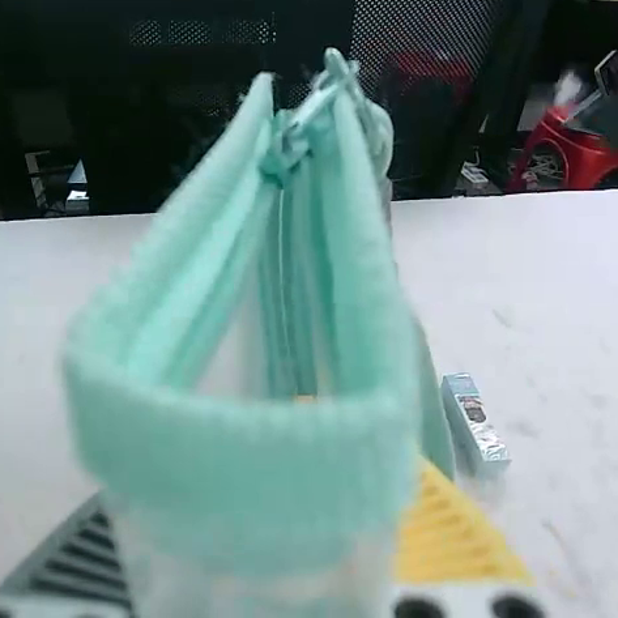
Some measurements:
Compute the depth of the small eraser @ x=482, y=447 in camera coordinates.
The small eraser @ x=482, y=447 sits about 11.9 in away.
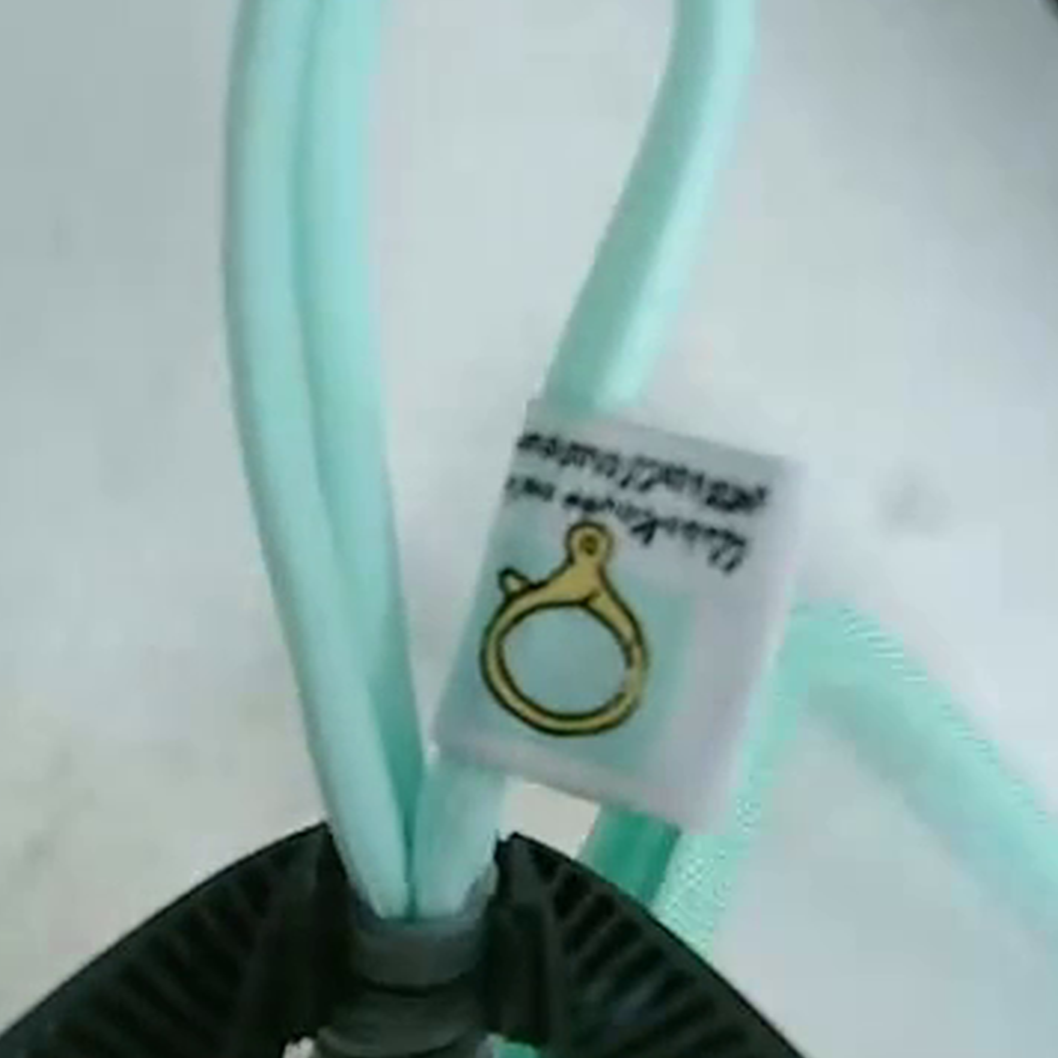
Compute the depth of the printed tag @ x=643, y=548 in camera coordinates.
The printed tag @ x=643, y=548 sits about 4.2 in away.
